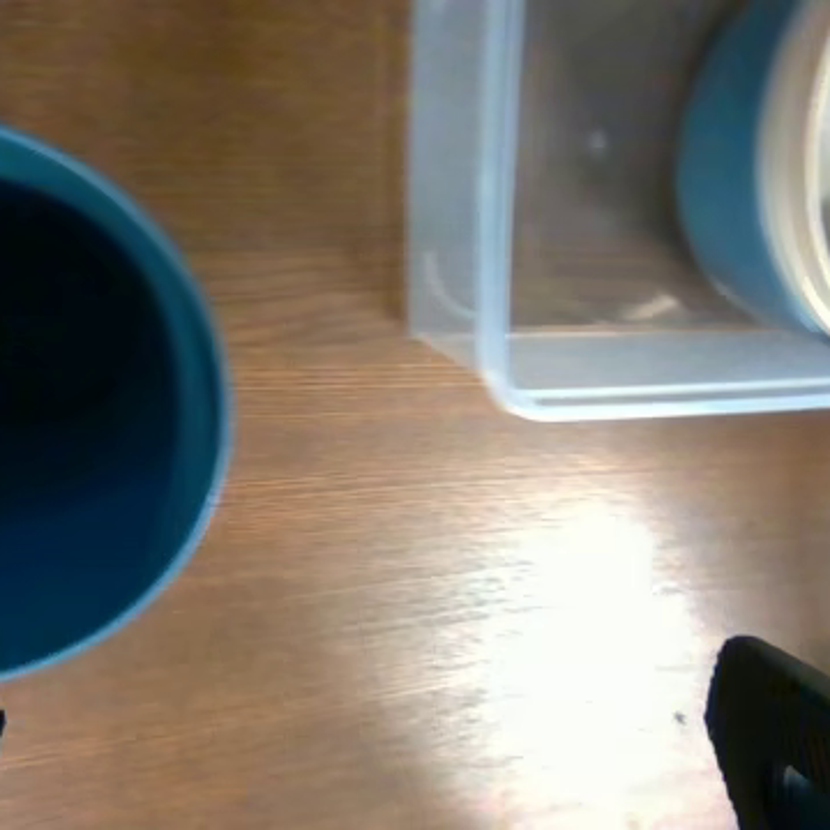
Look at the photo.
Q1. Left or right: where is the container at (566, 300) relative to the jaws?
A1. My answer: right.

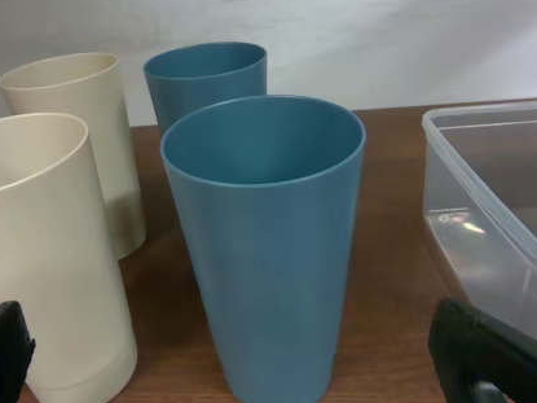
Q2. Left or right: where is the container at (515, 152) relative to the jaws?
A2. My answer: right.

